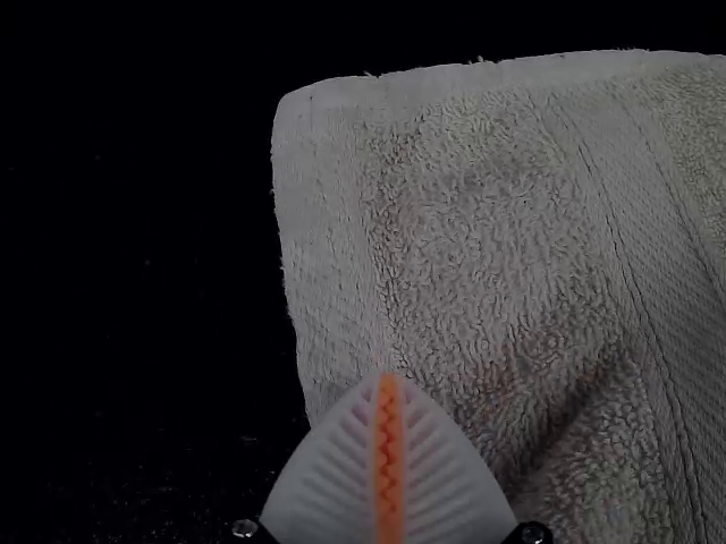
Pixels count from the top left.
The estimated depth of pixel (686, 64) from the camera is 146 millimetres.
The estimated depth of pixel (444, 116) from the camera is 144 millimetres.
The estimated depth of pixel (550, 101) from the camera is 146 millimetres.
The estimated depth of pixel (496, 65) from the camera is 147 millimetres.
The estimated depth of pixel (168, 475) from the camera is 115 millimetres.
